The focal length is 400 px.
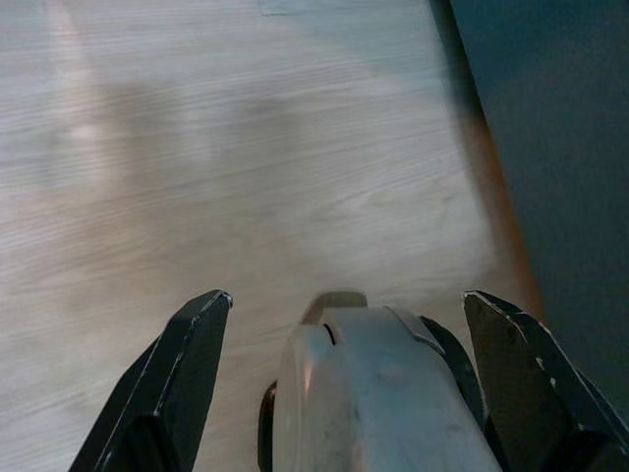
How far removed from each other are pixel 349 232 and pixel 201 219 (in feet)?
0.569

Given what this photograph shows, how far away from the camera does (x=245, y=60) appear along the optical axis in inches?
19.10

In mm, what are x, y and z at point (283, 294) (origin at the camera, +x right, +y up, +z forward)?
(-39, -68, 455)

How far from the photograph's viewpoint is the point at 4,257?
1.256 ft

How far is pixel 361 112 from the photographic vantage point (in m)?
0.519

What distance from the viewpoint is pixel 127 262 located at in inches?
16.40

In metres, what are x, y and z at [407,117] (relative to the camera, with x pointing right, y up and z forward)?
(0.120, 0.157, 0.537)

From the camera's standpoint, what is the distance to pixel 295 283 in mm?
462

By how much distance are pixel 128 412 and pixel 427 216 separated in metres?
0.493

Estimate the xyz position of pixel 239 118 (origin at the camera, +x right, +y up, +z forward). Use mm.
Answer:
(-93, 137, 474)

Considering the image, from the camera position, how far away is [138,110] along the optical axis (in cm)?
44.3

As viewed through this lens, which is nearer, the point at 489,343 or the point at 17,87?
the point at 489,343

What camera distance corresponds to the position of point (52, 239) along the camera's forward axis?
0.399 m

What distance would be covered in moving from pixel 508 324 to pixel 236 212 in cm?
39.5

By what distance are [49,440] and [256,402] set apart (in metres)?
0.188

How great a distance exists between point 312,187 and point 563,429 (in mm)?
431

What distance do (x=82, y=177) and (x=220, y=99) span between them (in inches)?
6.82

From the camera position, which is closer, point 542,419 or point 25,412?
point 542,419

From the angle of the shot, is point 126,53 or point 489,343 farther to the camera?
point 126,53

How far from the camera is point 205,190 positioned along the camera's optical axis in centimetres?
45.2

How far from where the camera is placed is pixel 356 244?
1.609ft
